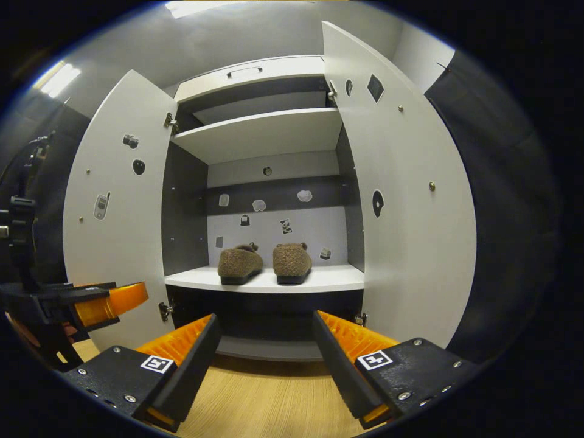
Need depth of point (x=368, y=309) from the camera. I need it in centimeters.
28.9 cm, roughly.
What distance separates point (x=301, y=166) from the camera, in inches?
26.9 in.
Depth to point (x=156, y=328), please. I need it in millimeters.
About 306 mm from the camera.
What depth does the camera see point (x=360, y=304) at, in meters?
Its depth is about 0.340 m.
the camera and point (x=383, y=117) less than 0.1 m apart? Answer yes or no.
No
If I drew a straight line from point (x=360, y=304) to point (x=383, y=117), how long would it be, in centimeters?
Estimated: 36.4 cm.
